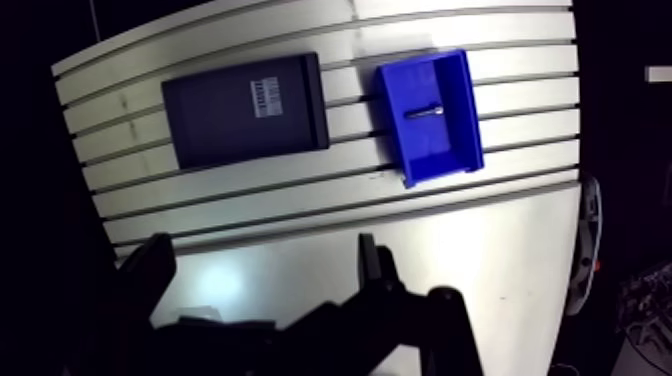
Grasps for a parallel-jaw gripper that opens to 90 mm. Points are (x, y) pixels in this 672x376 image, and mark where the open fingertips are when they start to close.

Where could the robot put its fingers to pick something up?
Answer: [[443, 98], [481, 89]]

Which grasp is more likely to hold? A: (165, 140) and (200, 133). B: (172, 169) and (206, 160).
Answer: A

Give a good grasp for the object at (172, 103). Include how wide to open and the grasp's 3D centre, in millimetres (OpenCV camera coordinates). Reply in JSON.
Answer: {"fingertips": [[166, 131], [195, 121]], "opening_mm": 47, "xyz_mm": [-210, -100, 495]}

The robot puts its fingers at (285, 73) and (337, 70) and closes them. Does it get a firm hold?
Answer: Yes

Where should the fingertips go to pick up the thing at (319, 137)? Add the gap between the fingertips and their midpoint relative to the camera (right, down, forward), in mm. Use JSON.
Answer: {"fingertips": [[298, 102], [332, 96]], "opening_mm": 45, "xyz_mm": [-22, -128, 484]}

